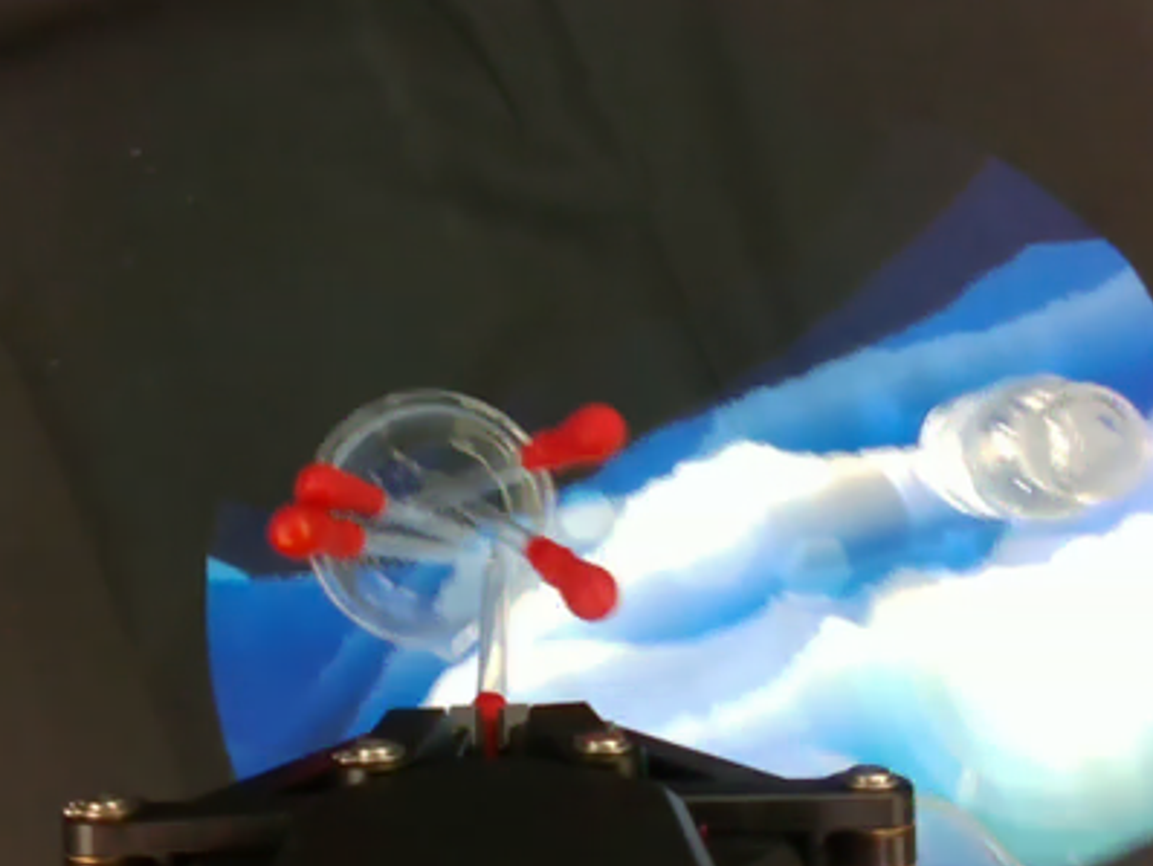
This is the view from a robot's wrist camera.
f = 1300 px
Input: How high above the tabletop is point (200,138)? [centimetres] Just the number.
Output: 0.0
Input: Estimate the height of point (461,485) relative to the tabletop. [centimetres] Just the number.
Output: 6.0
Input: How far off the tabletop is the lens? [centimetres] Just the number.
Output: 46.3
